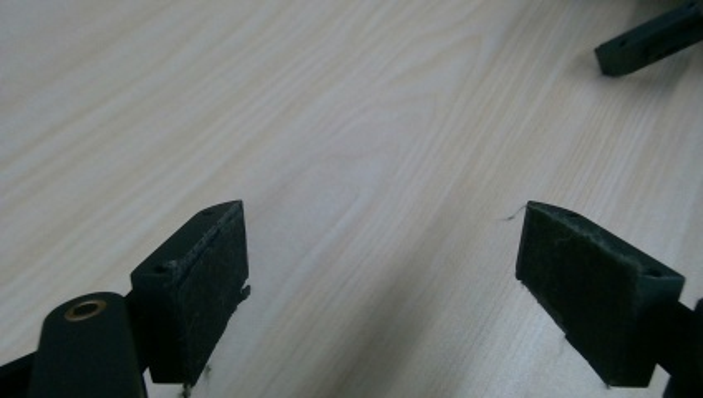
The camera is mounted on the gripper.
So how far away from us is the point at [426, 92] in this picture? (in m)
0.191 m
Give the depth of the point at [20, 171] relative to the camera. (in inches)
6.6 in
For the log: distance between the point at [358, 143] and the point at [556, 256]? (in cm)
11.0 cm
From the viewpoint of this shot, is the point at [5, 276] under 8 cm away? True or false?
false
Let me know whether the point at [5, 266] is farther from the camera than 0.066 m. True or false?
true
